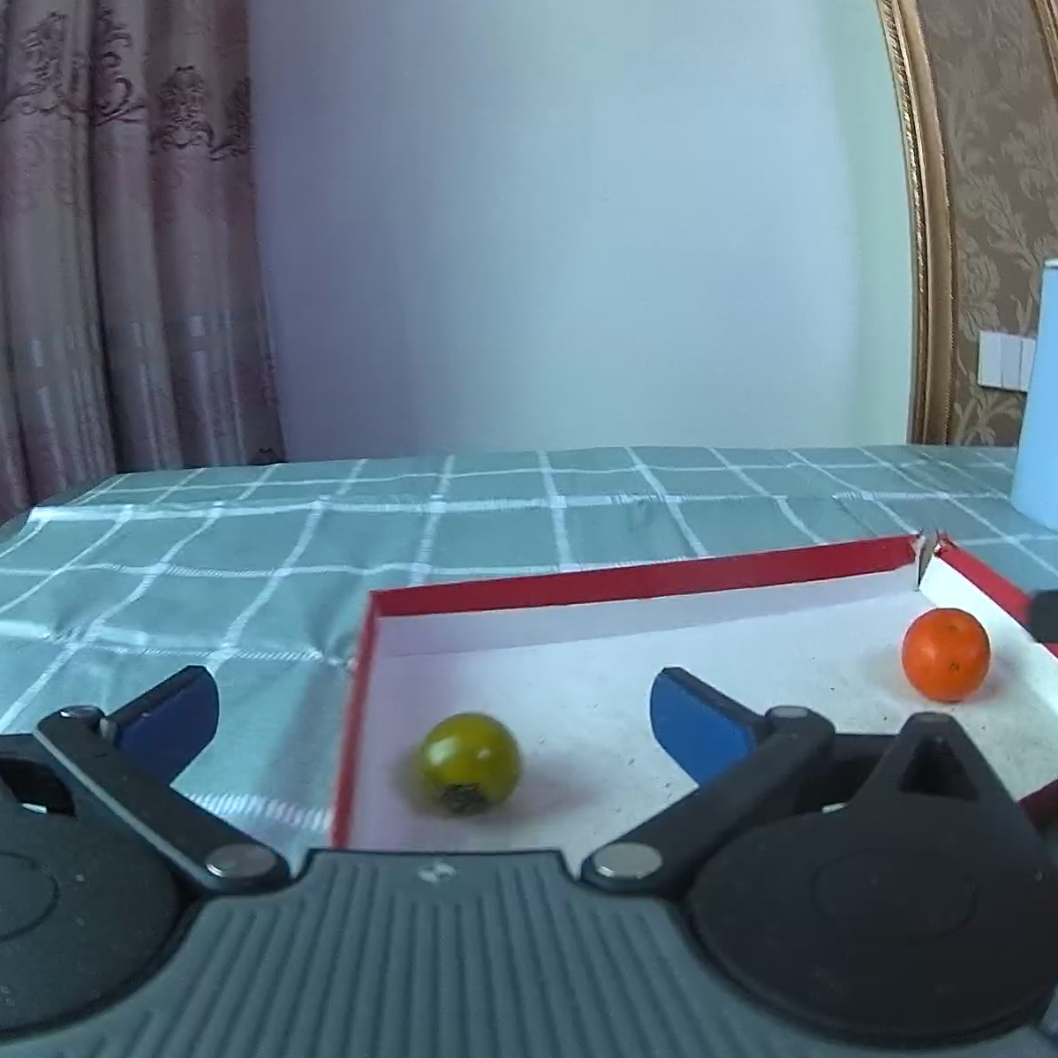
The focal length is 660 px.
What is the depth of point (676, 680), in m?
0.126
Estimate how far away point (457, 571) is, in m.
0.401
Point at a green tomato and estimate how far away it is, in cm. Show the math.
Position in the image: (471, 764)
Edges: (423, 783), (515, 740)
Apparent span = √((515 − 423)² + (783 − 740)²) = 102 px
Actual span ≈ 3.3 cm
Distance from the camera = focal length × actual span / apparent span = 660 × 3.3 / 102 = 21.4 cm
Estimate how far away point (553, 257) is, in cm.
109.3
